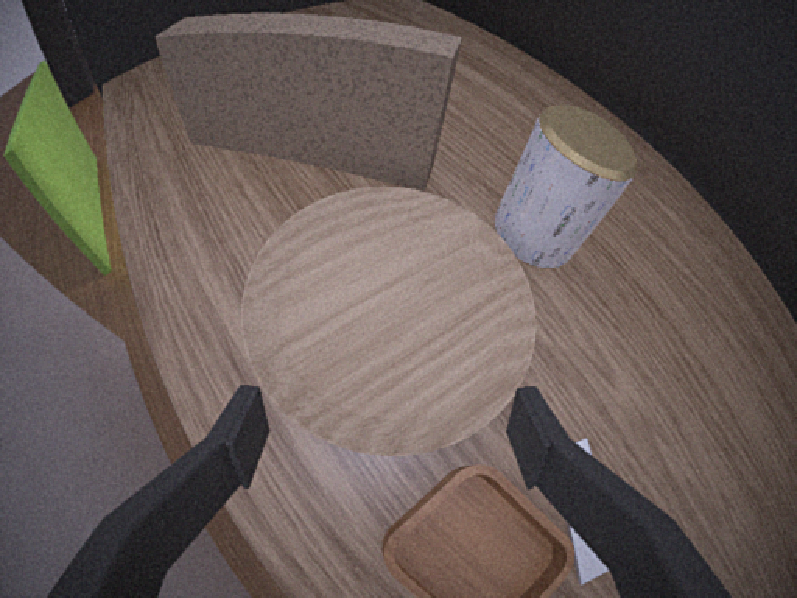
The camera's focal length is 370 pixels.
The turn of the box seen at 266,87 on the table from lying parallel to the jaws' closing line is 16 degrees.
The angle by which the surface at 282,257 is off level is 28 degrees.
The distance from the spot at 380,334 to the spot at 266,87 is 20.7 centimeters.
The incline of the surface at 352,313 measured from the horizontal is 0 degrees.
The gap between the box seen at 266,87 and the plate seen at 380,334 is 1.5 centimeters.
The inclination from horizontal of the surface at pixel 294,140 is 90 degrees.
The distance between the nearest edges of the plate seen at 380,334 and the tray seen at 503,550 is 1.5 centimeters.
